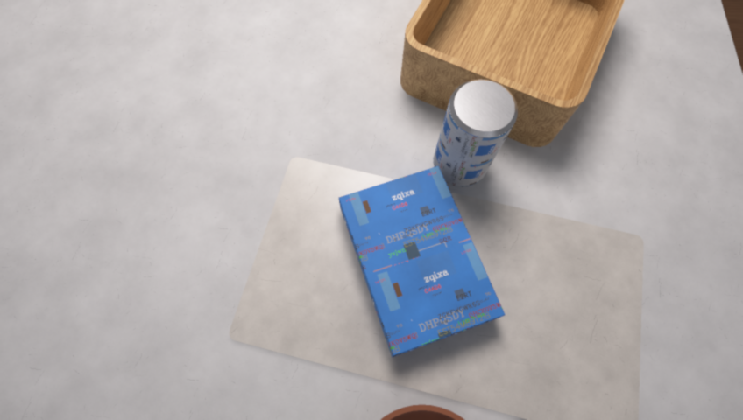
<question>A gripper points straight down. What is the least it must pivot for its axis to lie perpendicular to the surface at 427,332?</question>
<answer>0°</answer>
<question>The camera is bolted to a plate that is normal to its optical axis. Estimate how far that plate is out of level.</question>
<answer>21°</answer>
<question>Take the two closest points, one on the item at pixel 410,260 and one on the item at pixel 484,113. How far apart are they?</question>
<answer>0.6cm</answer>
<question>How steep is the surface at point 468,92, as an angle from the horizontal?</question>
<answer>0°</answer>
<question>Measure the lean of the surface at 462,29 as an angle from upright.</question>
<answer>90°</answer>
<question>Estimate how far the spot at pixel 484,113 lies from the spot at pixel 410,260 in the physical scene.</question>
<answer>16.3cm</answer>
